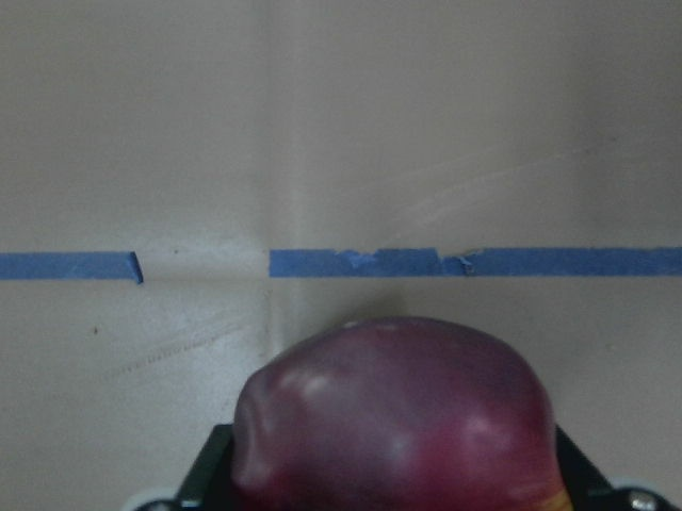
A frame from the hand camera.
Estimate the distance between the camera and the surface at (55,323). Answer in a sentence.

The surface at (55,323) lies at roughly 18.4 cm from the camera.

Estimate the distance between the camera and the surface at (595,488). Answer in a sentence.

The surface at (595,488) lies at roughly 11.0 cm from the camera.

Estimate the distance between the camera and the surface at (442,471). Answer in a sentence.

The surface at (442,471) lies at roughly 12.5 cm from the camera.

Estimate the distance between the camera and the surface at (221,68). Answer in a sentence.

The surface at (221,68) lies at roughly 17.5 cm from the camera.

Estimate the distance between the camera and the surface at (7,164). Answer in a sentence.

The surface at (7,164) lies at roughly 18.2 cm from the camera.

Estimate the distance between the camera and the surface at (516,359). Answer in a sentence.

The surface at (516,359) lies at roughly 14.7 cm from the camera.

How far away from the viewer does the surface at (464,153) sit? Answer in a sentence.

The z-distance from the camera to the surface at (464,153) is 17.2 cm.

